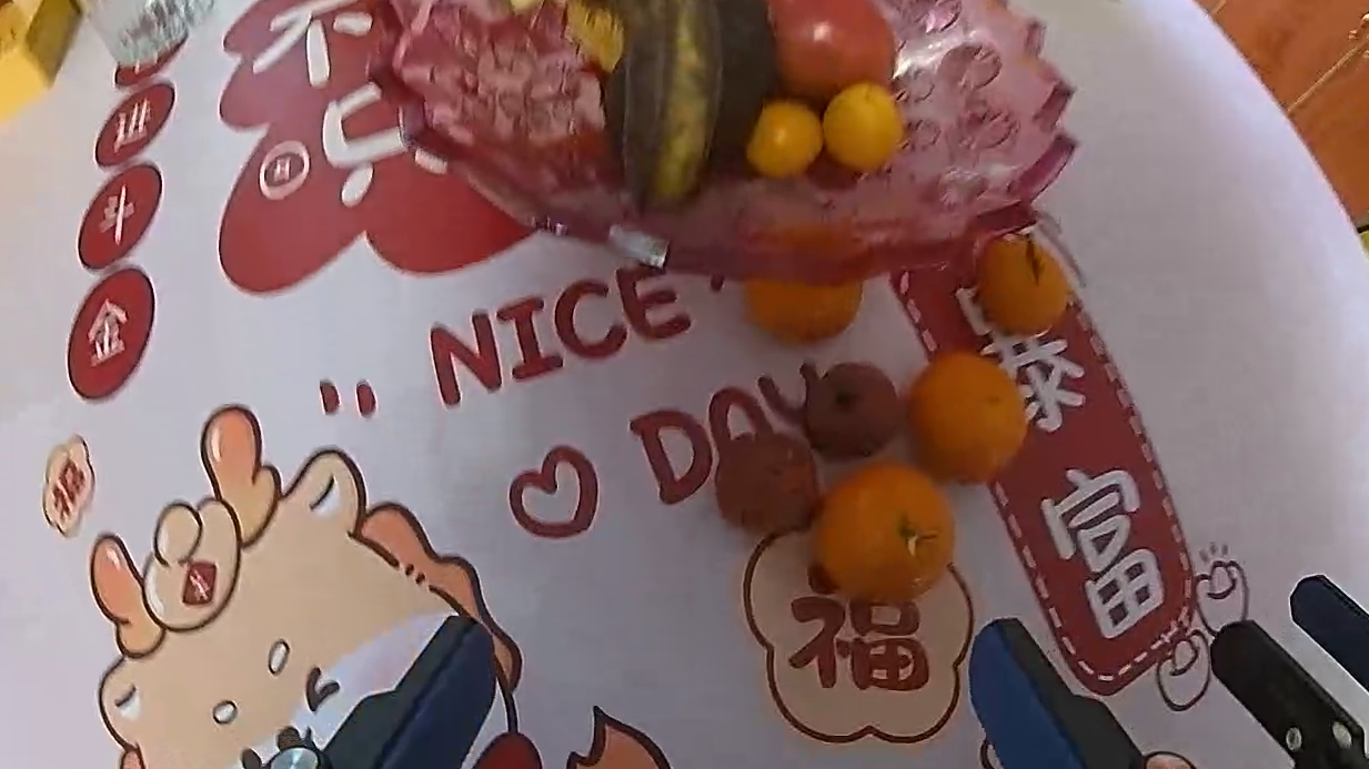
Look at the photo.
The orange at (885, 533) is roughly 1.7in across.
